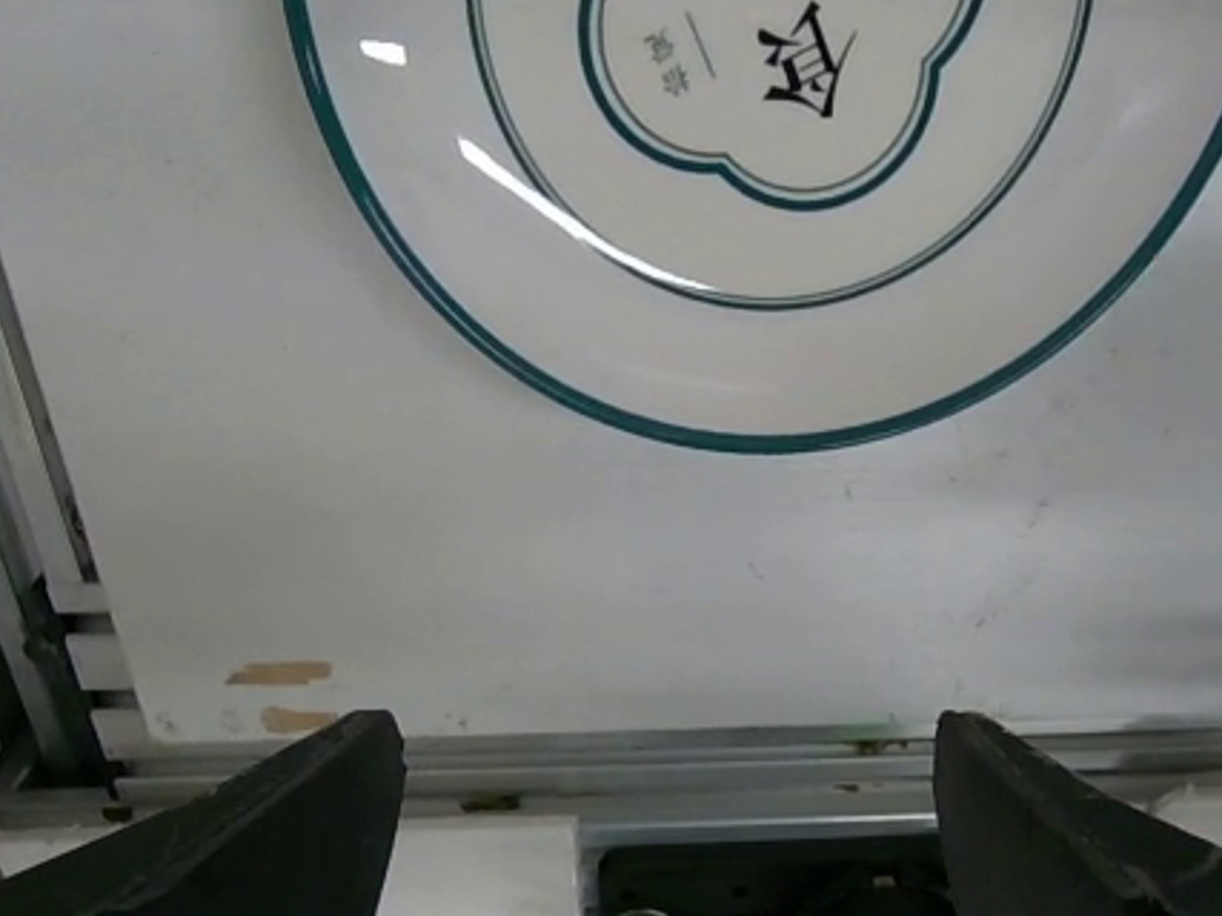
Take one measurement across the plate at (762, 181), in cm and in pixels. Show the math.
Physical span ≈ 18.7 cm
Opposite edges: (344, 181), (1206, 181)
Span in the image = 1206 − 344 = 862 px
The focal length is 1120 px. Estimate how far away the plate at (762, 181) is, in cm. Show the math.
Depth = focal length × physical span / span in the image = 1120 × 18.7 / 862 = 24.3 cm
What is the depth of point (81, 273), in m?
0.269
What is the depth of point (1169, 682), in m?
0.365
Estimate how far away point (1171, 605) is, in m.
0.348
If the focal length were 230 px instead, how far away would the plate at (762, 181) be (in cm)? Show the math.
Depth = focal length × physical span / span in the image = 230 × 18.7 / 862 = 5.0 cm
